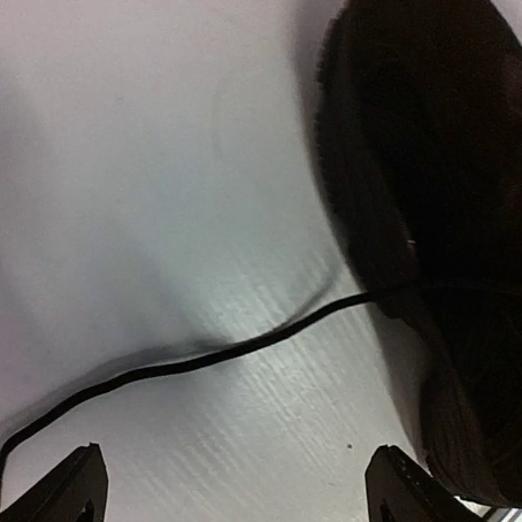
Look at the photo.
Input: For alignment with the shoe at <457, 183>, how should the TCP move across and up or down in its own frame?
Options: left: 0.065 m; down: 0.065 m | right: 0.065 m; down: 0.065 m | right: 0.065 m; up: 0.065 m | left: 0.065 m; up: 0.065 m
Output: right: 0.065 m; up: 0.065 m
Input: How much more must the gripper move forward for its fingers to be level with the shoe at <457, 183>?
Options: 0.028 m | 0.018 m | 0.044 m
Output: 0.044 m
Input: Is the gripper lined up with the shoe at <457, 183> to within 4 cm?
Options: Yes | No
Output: No
